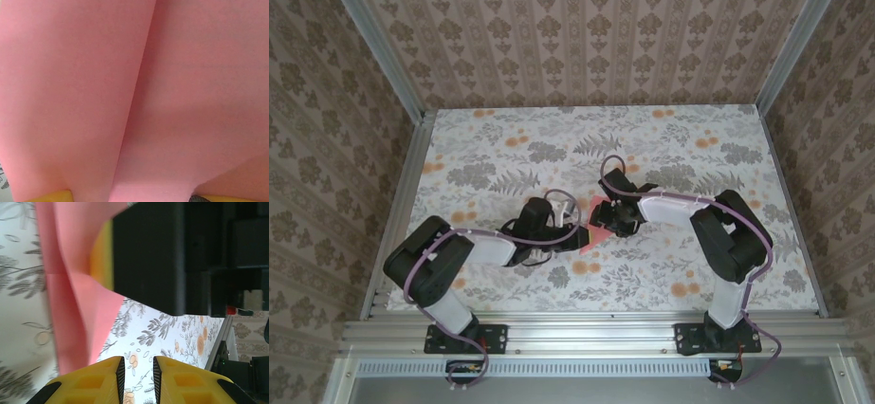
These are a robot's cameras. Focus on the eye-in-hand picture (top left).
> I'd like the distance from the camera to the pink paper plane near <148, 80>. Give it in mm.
roughly 80 mm
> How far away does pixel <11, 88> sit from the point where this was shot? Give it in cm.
roughly 8.8 cm
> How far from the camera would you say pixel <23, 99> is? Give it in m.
roughly 0.088 m
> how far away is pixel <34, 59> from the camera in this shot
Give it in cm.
roughly 8.2 cm
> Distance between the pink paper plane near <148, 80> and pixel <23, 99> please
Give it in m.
roughly 0.044 m
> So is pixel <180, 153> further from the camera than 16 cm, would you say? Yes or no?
no
